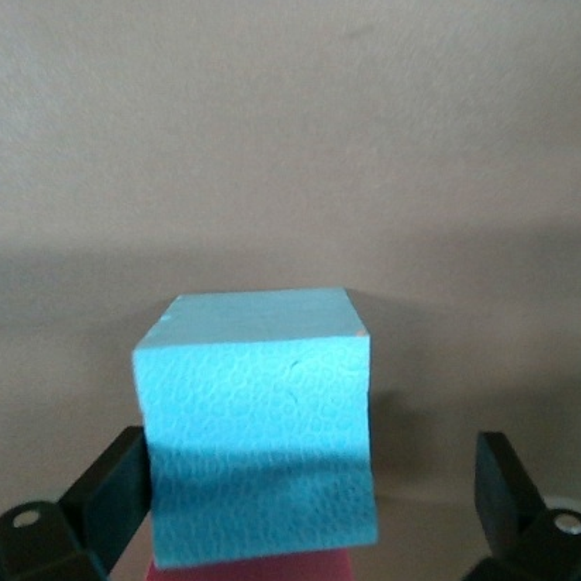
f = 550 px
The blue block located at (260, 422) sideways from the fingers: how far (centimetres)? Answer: 1.3 cm to the left
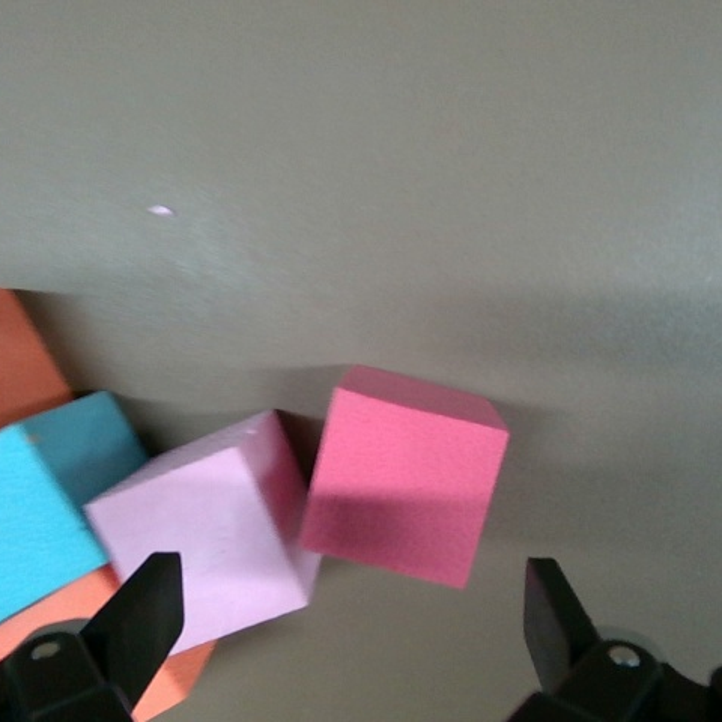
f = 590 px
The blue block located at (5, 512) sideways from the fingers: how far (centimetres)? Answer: 12.6 cm to the left
